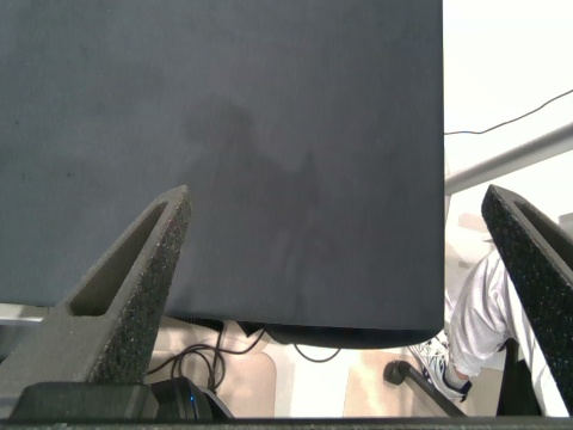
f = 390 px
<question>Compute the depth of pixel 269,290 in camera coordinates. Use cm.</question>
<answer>35.6 centimetres.</answer>
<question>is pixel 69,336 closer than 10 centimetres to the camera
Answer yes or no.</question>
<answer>Yes.</answer>
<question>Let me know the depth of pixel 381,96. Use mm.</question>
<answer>425 millimetres.</answer>
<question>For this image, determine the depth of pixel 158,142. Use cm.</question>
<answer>35.5 centimetres.</answer>
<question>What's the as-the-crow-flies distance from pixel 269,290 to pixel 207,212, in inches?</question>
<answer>3.6 inches.</answer>
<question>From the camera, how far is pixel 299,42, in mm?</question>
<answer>412 millimetres.</answer>
